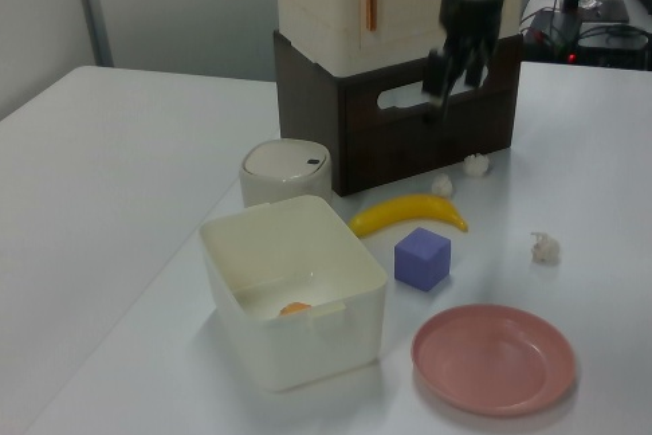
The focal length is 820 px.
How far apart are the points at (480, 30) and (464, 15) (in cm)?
2.9
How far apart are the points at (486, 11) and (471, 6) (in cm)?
2.0
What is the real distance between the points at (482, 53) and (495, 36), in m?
0.044
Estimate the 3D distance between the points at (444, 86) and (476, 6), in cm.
10.4
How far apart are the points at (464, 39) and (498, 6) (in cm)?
5.5
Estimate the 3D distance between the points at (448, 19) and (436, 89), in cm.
8.4
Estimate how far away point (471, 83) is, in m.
1.129
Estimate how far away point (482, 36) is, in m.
1.000
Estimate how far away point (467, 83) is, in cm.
113.3
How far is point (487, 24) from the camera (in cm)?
99.1
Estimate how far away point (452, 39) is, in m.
1.009
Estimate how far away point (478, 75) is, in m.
1.114
